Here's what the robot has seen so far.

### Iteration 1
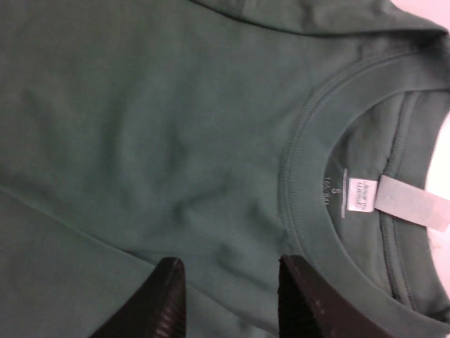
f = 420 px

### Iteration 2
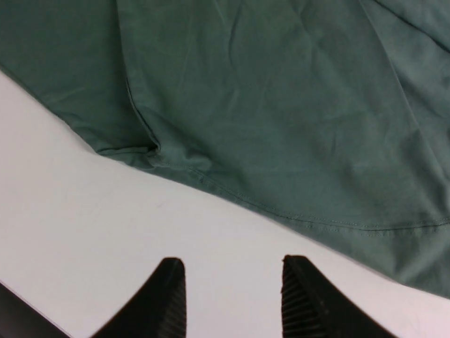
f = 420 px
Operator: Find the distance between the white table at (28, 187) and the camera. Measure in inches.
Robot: ~12.9 inches
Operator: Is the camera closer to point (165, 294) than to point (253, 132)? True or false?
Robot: true
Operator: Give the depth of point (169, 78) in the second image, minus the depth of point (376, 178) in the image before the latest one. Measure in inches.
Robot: 2.4 inches
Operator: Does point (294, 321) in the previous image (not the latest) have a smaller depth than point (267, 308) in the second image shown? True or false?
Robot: true
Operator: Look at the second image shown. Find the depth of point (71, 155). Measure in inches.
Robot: ~13.0 inches
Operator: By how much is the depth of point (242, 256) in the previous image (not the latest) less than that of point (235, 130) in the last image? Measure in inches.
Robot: 2.6 inches
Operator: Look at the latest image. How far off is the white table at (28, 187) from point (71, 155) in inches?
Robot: ~1.6 inches
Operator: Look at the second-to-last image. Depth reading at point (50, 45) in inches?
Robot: ~10.1 inches
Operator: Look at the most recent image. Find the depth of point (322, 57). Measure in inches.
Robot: ~13.1 inches
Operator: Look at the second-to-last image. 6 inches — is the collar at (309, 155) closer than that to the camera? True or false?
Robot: false
